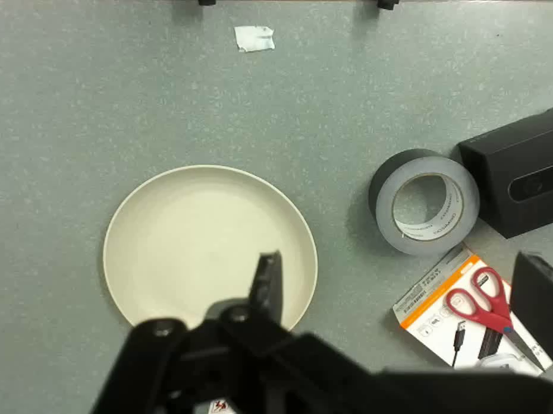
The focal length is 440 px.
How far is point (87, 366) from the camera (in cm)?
59.7
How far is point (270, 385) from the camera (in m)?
0.095
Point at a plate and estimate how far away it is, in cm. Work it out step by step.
Location: (204, 217)
Edges: (104, 246), (315, 247)
Size in pixels = sqrt((315 - 104)^2 + (247 - 246)^2) = 211 px
True size: about 24.9 cm
Distance from the camera = focal length * true size / size in pixels = 440 * 24.9 / 211 = 51.9 cm
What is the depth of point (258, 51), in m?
0.480
